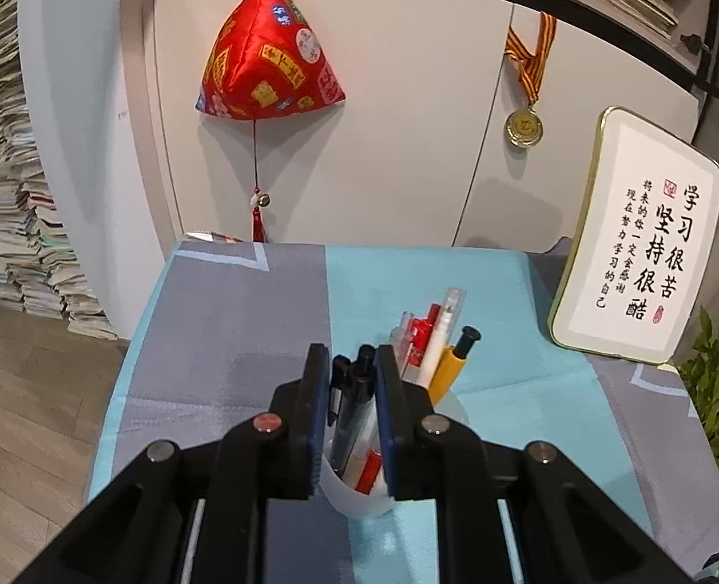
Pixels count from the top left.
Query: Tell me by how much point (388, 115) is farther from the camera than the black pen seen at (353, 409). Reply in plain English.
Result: In this image, point (388, 115) is behind the black pen seen at (353, 409) by roughly 13.7 inches.
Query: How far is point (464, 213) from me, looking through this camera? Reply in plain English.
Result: From where the picture was taken, point (464, 213) is about 23.9 inches away.
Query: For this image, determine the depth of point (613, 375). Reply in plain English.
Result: Point (613, 375) appears at a camera distance of 11.2 inches.
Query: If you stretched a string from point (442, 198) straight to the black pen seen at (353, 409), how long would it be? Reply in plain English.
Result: Measured point to point, point (442, 198) and the black pen seen at (353, 409) are 20.6 inches apart.
